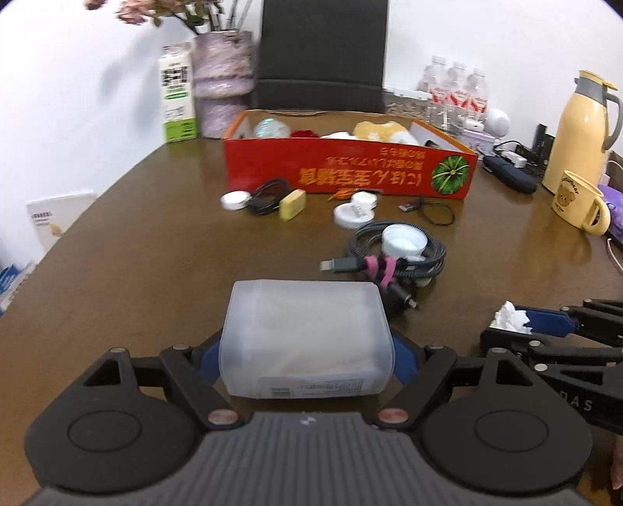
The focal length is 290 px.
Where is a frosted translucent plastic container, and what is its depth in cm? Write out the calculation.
Pixel: (306, 343)
Opposite edges: (221, 339), (391, 339)
Apparent size = 391 - 221 = 170 px
Real size ≈ 7.6 cm
Depth = focal length · real size / apparent size = 290 · 7.6 / 170 = 13.0 cm
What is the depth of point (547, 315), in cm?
16.0
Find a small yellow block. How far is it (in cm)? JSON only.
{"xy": [293, 203], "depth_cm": 28.7}
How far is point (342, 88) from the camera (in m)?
0.50
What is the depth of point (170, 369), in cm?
7.7
